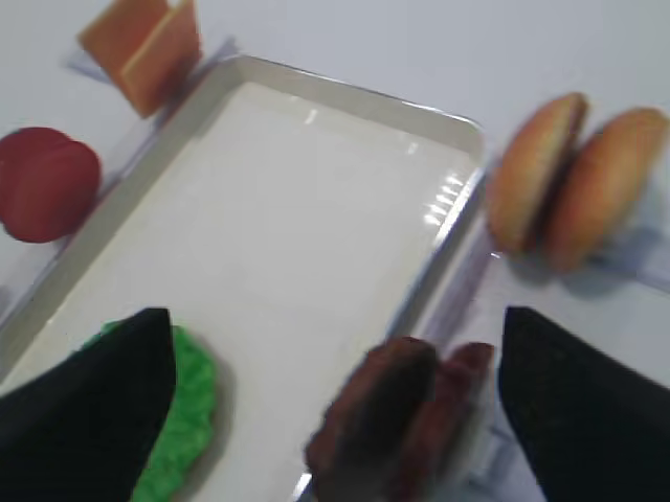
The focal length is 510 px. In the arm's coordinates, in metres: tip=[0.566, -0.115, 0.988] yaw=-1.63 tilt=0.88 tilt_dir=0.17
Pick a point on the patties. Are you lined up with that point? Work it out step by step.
Patties: pixel (403, 424)
Going straight down, the gripper lands at: (406, 410)
Gap right in the picture ≈ -0.002 m
Gap up in the picture ≈ -0.006 m
Picture right, in the arm's axes = (cos(yaw), sin(yaw)) = (cos(-1.63), sin(-1.63)) = (-0.059, -0.998)
Picture up, in the arm's axes = (-sin(yaw), cos(yaw)) = (0.998, -0.059)
Move = gap right × picture right + gap up × picture up = -0.002 × (-0.059, -0.998) + (-0.006) × (0.998, -0.059) = (-0.006, 0.002) m
New position = tip + move = (0.566, -0.115) + (-0.006, 0.002) = (0.560, -0.113) m
Distance to move = √((-0.006)² + 0.002²) = 0.006 m
Lined up (within 0.02 m)? 0.006 < 0.02, so yes
